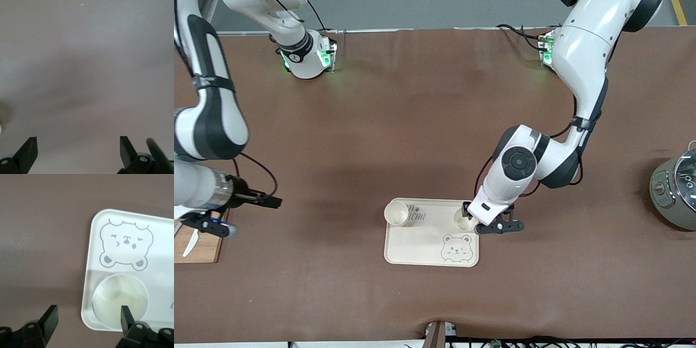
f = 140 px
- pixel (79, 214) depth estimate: 25.4 cm
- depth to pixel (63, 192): 25.1 cm
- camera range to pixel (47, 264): 25.8 cm
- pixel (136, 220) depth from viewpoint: 25.1 cm
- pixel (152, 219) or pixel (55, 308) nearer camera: pixel (55, 308)
